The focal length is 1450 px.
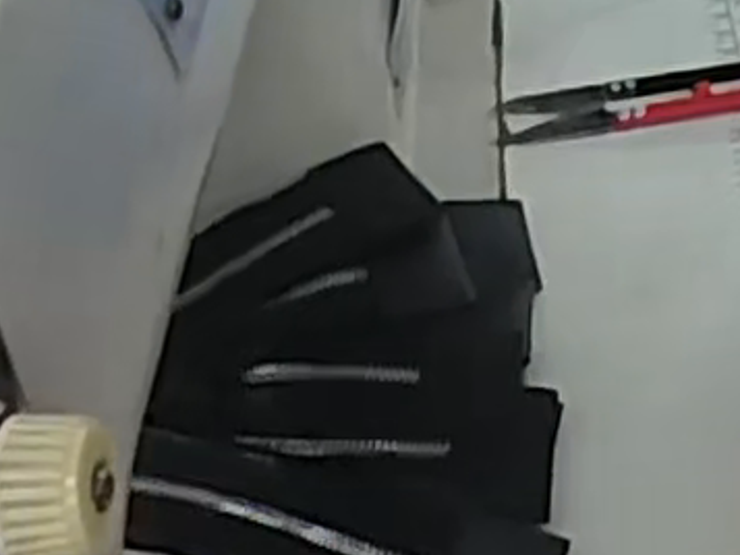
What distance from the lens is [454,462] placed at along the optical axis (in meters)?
0.36

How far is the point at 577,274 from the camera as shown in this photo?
429 millimetres

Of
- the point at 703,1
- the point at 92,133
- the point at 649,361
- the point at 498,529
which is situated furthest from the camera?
the point at 703,1

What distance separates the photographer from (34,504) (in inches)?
5.37

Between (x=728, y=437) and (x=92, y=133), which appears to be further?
(x=728, y=437)

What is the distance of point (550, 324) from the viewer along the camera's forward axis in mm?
417

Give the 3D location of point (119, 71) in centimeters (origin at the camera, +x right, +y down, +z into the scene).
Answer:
(-3.6, -3.0, 21.9)

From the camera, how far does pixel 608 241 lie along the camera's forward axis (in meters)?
0.44

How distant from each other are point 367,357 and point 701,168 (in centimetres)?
13.5

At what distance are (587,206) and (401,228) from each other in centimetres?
7.5

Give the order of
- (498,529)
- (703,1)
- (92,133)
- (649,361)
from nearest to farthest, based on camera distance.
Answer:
(92,133) < (498,529) < (649,361) < (703,1)

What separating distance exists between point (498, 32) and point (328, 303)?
165mm

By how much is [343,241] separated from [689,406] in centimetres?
10.5

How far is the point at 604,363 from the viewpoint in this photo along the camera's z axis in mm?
406

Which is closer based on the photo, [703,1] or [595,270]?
[595,270]

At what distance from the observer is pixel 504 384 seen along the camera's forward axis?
0.37 metres

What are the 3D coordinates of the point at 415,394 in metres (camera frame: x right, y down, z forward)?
(0.012, 0.030, 0.374)

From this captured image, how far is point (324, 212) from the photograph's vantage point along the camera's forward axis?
406 mm

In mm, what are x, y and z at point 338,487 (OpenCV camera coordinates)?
(-7, 52, 363)

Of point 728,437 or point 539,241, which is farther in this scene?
point 539,241

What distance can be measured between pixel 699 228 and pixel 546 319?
0.192 feet

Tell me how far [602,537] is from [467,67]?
199mm

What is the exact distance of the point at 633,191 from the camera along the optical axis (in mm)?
450
